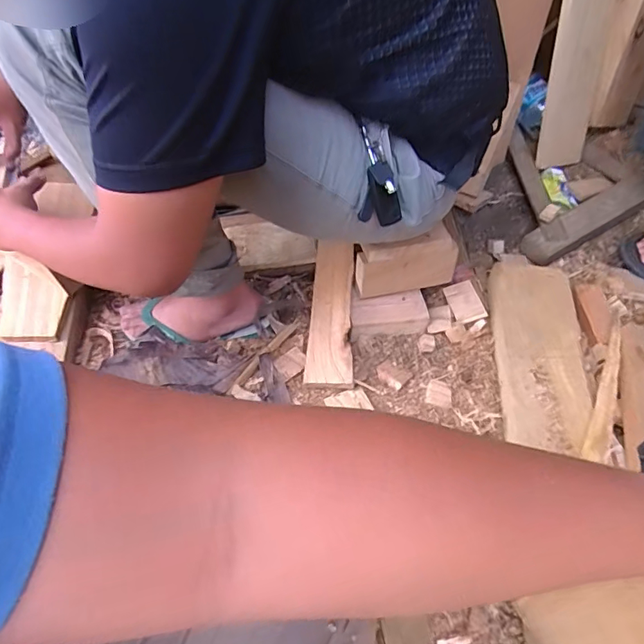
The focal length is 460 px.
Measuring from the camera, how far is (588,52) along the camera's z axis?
0.849m

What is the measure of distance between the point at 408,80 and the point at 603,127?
76.1cm

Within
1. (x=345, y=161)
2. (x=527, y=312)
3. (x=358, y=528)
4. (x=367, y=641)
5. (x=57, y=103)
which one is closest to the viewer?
(x=358, y=528)

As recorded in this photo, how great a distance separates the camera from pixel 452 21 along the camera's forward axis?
0.446m

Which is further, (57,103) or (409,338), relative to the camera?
(409,338)

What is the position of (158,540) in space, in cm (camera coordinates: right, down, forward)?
(-5.6, 7.5, 15.8)

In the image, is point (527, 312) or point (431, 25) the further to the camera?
point (527, 312)

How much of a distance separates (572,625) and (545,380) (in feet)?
1.057

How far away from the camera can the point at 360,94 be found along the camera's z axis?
0.488 meters

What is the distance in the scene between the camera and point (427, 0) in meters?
0.429

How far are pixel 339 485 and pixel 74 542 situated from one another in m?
0.094

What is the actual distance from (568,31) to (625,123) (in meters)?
0.314

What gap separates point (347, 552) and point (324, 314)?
1.845 feet

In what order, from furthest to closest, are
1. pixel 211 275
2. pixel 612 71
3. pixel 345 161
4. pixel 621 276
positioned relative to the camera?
pixel 612 71, pixel 621 276, pixel 211 275, pixel 345 161

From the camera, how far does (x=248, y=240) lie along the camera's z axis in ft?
2.625

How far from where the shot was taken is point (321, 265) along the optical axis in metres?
0.781

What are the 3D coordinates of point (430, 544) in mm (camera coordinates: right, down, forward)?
(44, 90, 186)

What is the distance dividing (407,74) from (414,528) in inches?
16.86

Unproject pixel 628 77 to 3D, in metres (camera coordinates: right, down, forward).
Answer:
(0.629, -0.501, 0.949)

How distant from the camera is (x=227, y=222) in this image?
83.8cm

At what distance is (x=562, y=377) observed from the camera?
0.653m

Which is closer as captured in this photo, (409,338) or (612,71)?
(409,338)

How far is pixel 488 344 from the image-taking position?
29.03 inches
